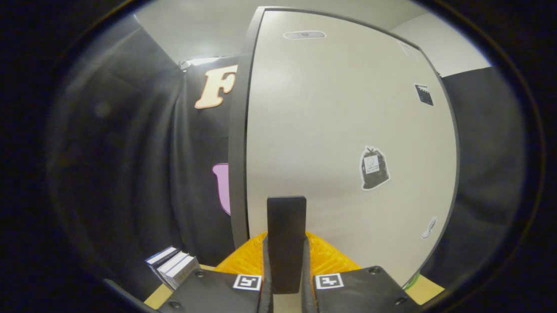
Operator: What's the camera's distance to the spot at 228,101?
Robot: Close to 70.0cm.
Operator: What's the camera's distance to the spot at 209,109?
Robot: Close to 70.3cm.
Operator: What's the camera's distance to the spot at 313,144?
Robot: Close to 16.0cm.
